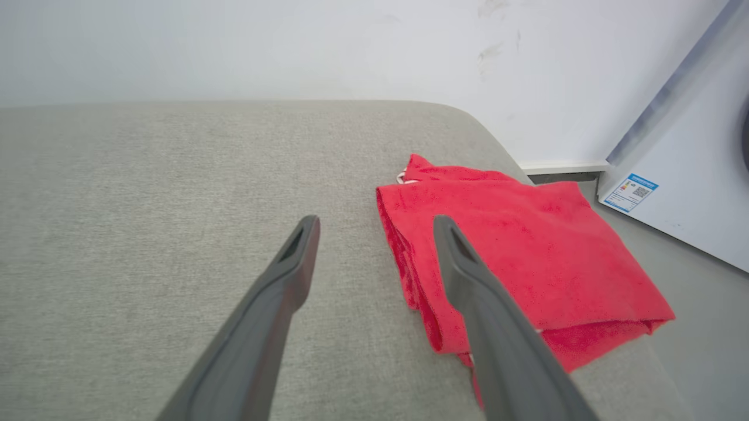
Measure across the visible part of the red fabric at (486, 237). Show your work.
True size ≈ 18.3 cm
Edge pixels: (436, 166), (579, 366)
Size in pixels = √((579 − 436)² + (366 − 166)²) = 246 px
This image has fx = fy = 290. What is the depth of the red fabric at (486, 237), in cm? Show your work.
Depth = focal length × true size ÷ size in pixels = 290 × 18.3 ÷ 246 = 21.6 cm
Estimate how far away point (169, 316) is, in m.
0.169
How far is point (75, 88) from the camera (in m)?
0.457
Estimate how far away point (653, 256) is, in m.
0.708
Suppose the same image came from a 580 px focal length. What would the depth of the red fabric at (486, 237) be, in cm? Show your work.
Depth = focal length × true size ÷ size in pixels = 580 × 18.3 ÷ 246 = 43.1 cm
